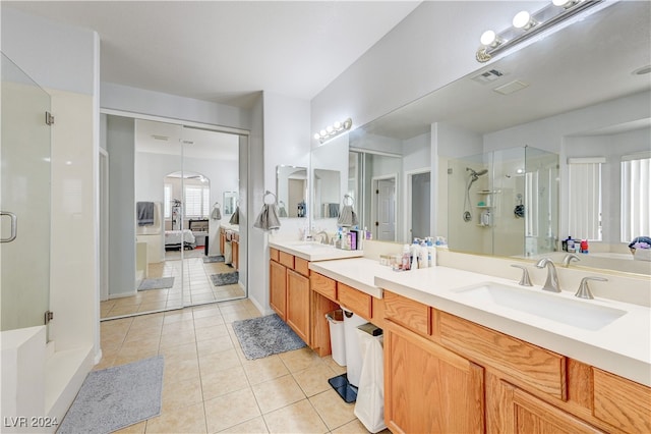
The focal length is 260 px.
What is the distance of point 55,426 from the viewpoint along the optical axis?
1.43m

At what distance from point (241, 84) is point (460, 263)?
2.85 m

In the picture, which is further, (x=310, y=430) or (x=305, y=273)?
(x=305, y=273)

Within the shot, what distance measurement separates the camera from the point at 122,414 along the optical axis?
154 centimetres

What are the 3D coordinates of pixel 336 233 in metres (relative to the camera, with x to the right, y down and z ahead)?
(0.11, 0.18, 2.77)

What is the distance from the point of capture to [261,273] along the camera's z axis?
3.11 metres

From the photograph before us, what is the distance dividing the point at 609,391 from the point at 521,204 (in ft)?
2.87

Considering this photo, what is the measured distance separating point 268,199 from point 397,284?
217 centimetres

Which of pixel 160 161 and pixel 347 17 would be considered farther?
pixel 160 161

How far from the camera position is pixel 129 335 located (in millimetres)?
2547

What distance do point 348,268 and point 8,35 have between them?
9.81ft

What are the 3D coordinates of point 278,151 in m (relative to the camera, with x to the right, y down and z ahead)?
(-0.57, -0.79, 3.10)

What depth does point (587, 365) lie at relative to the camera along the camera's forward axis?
2.20 ft

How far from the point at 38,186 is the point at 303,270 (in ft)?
6.80

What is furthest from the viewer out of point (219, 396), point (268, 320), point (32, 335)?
point (268, 320)

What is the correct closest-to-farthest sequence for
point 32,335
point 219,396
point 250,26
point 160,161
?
1. point 32,335
2. point 219,396
3. point 250,26
4. point 160,161

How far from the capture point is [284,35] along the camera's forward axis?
2.10 meters

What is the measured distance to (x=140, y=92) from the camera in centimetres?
304

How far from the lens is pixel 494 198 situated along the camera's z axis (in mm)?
1402

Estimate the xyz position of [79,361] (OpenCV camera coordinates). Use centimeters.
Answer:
(-176, 103, 185)

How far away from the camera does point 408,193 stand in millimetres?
1934

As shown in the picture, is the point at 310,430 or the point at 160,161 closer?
the point at 310,430

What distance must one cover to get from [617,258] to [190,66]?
3.39 m
